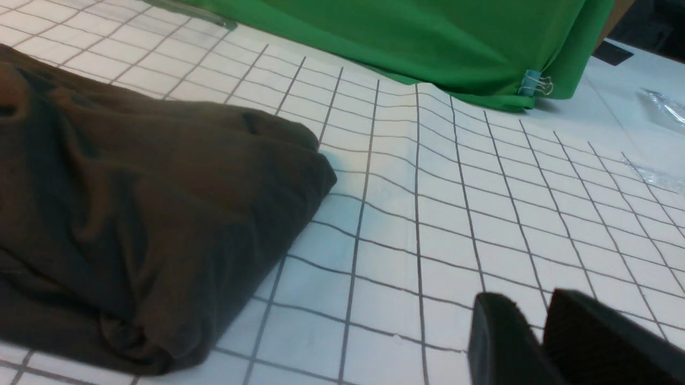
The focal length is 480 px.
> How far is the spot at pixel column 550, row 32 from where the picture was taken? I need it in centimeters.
60.9 centimeters.
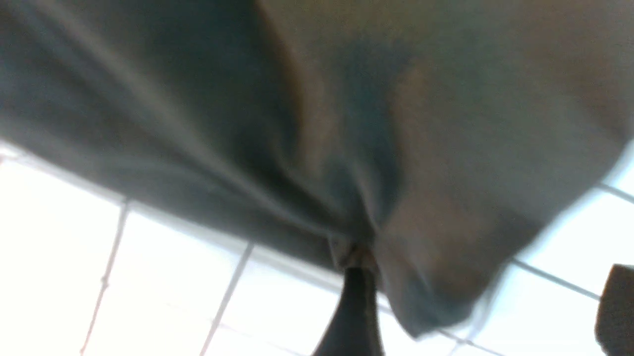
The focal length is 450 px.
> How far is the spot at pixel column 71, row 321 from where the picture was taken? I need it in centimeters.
19.8 centimeters.
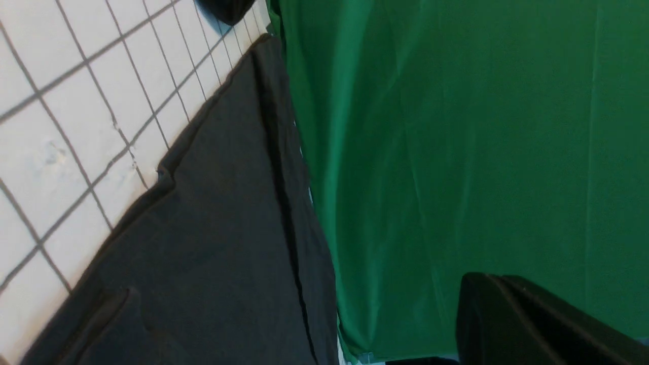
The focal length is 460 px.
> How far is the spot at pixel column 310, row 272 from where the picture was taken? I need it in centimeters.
63.1 centimeters.
